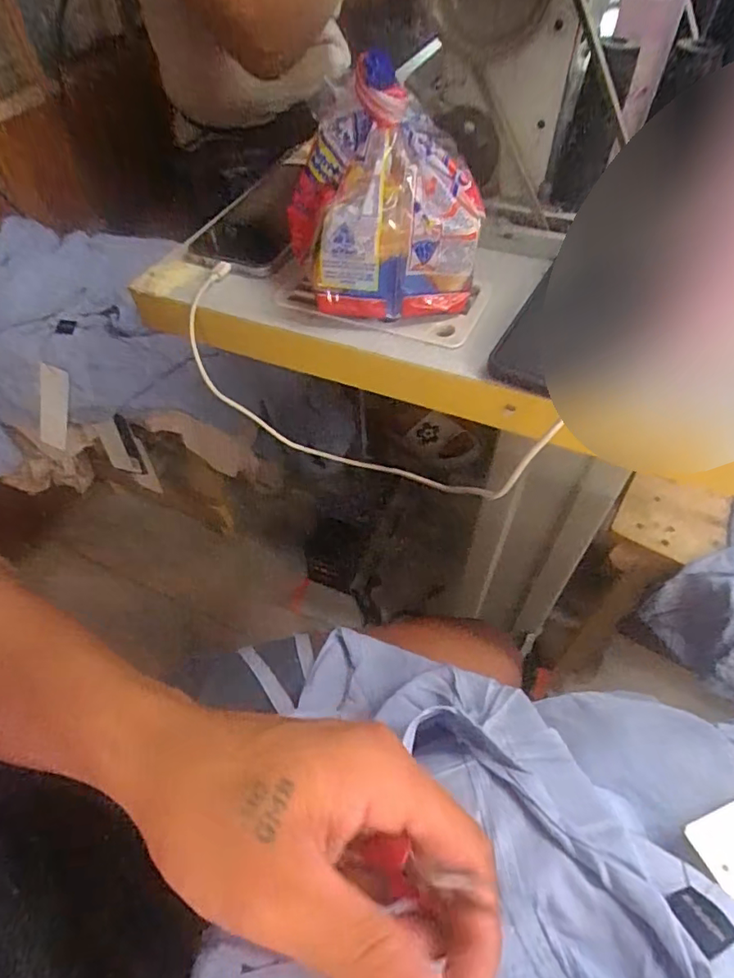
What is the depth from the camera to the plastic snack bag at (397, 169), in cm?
36.1
